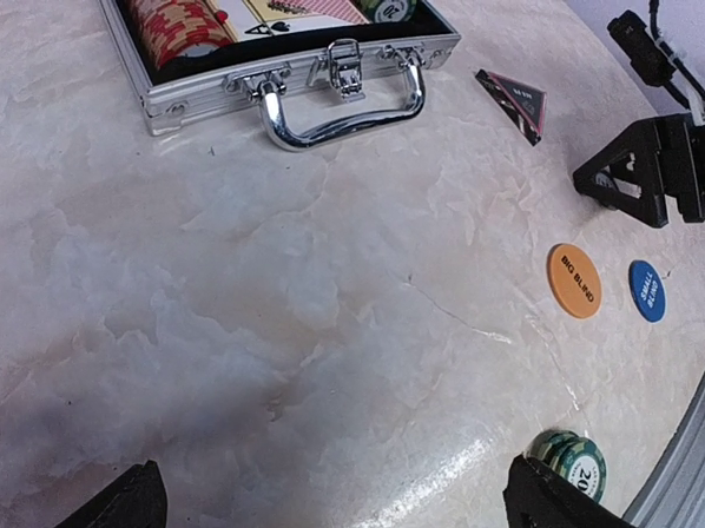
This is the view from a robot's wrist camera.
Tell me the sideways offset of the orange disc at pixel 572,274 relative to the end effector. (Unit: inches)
6.0 in to the right.
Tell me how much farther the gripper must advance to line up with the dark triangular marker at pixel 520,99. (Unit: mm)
236 mm.
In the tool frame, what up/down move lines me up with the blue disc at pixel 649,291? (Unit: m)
0.029 m down.
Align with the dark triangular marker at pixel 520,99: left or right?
Right.
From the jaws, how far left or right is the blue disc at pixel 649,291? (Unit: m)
0.243 m to the right.
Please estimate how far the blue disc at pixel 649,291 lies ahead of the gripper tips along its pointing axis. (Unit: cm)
16.0 cm.
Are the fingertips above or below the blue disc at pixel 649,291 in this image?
Below.
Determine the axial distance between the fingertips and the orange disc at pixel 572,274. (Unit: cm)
14.6 cm.
